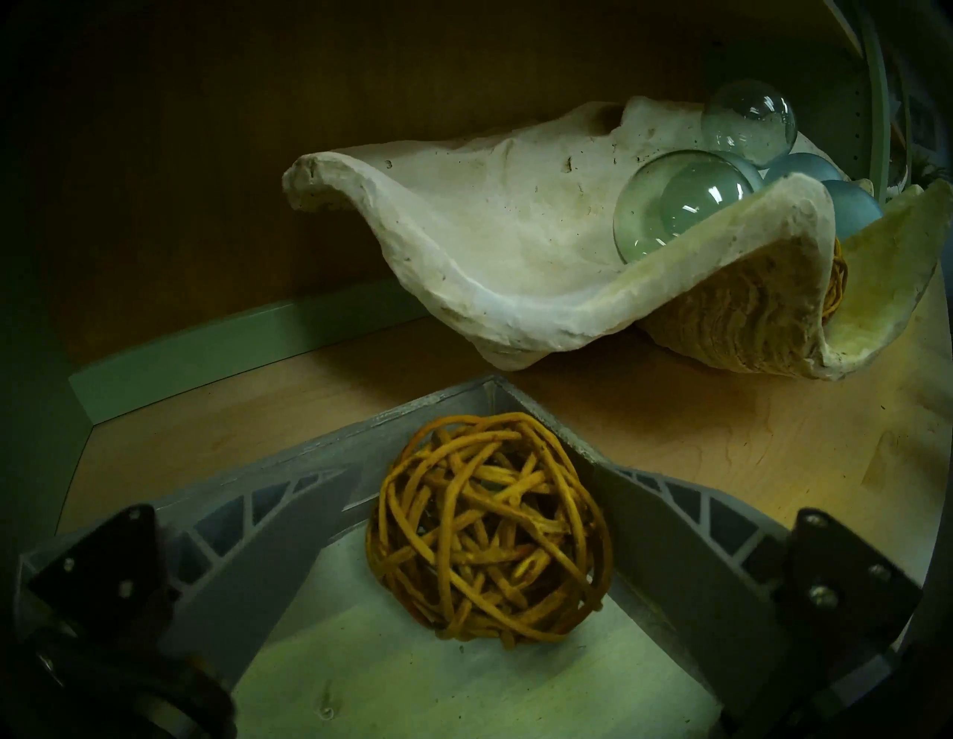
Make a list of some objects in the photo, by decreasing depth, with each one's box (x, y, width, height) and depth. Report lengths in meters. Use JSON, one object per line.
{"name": "clear glass ball", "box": [701, 79, 96, 90], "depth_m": 0.282}
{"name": "white giant clam shell", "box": [283, 98, 670, 281], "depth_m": 0.275}
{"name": "clear glass ball", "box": [613, 150, 141, 113], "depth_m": 0.232}

